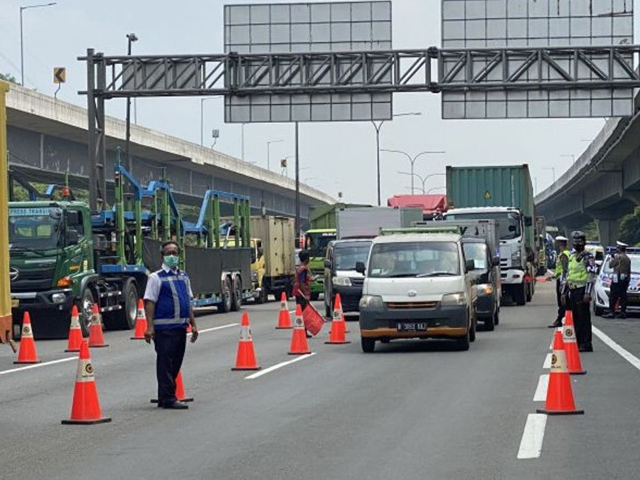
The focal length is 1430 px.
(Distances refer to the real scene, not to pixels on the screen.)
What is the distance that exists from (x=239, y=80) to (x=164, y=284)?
80.5 ft

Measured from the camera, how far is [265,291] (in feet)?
168

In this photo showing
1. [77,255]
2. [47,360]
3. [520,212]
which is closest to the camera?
[47,360]

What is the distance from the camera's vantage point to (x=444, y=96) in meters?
39.5

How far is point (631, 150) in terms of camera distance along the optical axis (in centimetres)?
6369

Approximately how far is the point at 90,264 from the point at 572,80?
573 inches

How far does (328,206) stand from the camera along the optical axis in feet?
184

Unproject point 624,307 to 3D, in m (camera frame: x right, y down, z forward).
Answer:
(7.30, 1.62, 34.10)

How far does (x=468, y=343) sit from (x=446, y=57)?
16418 millimetres

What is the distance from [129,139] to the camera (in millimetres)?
51596

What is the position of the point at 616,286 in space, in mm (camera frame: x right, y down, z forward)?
(7077, 1102, 33919)

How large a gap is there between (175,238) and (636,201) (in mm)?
43533

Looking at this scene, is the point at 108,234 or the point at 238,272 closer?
the point at 108,234

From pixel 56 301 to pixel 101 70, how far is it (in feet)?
36.1

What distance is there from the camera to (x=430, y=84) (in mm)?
37883

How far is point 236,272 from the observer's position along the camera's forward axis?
4363cm

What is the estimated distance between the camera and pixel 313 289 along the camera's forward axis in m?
48.1

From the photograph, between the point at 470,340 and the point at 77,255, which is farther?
the point at 77,255

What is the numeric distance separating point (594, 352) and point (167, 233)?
17405 mm

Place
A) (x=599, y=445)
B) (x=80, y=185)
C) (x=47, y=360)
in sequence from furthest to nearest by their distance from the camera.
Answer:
(x=80, y=185) > (x=47, y=360) > (x=599, y=445)

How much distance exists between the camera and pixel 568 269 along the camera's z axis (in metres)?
22.2

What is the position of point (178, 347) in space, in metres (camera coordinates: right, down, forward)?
(-1.45, 1.10, 14.68)

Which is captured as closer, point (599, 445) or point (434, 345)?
point (599, 445)
